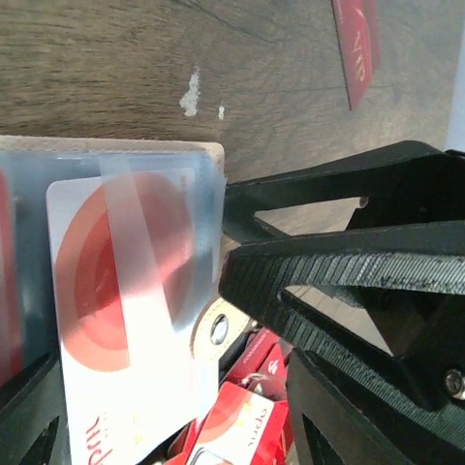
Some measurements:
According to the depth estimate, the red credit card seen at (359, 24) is 8.4 inches from the camera.
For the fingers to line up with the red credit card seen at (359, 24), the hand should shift 4.1 inches to the right.
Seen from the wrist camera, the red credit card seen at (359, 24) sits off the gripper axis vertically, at 3.6 inches up.
